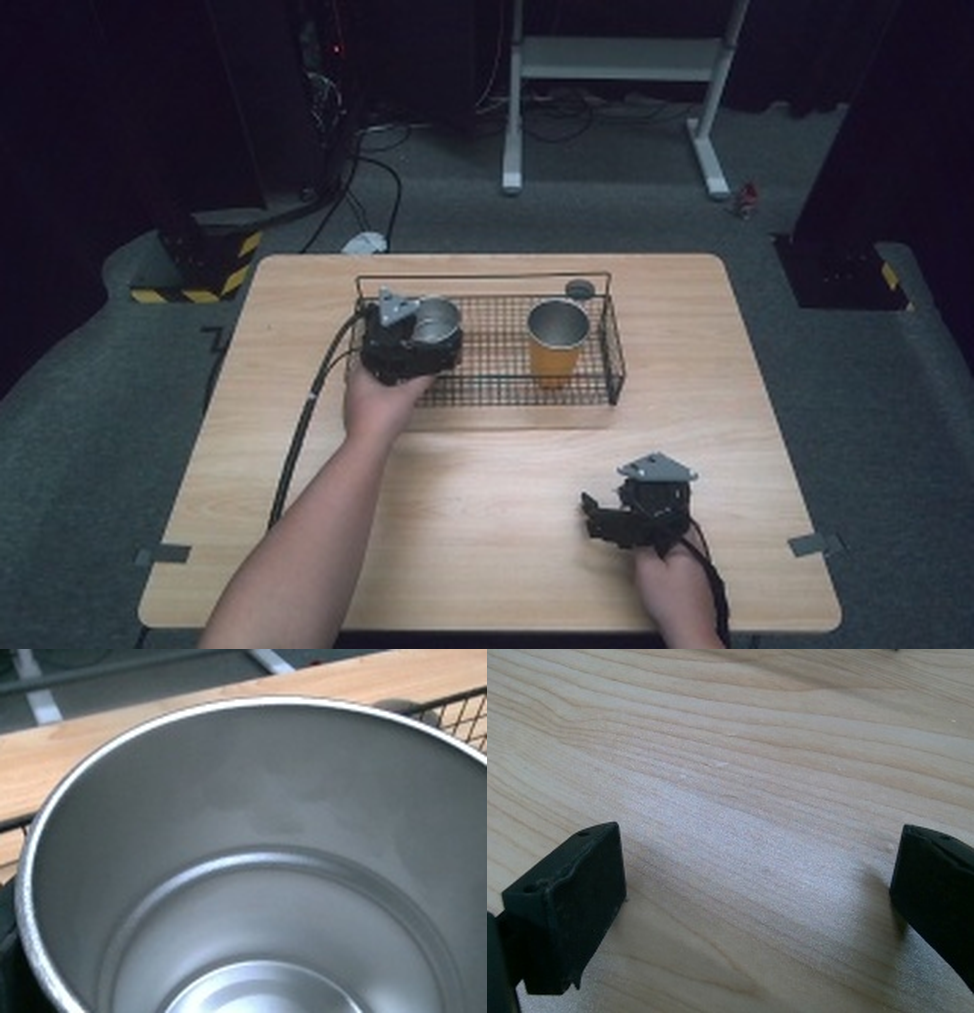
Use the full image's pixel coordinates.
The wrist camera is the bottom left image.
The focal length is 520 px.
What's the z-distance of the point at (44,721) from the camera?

138.4 cm

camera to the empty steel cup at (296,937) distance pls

11.8 cm

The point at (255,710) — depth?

8.9 cm

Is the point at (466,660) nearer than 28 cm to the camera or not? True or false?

false

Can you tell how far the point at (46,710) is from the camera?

143.0 cm

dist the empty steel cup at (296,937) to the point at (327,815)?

3.2 cm

